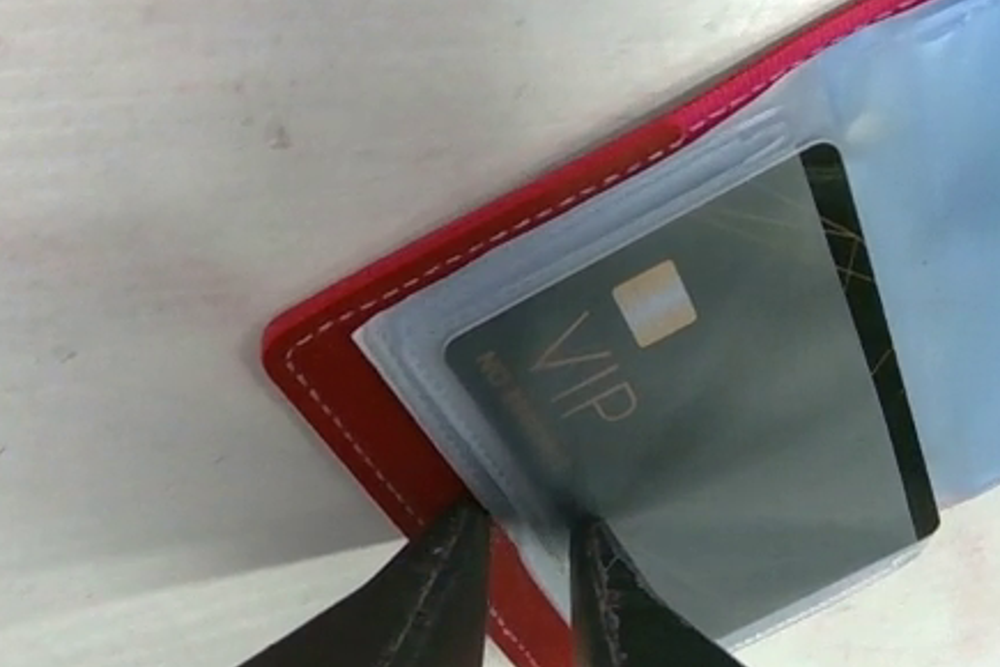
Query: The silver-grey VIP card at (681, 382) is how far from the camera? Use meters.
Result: 0.14
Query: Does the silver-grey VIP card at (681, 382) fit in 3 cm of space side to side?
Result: No.
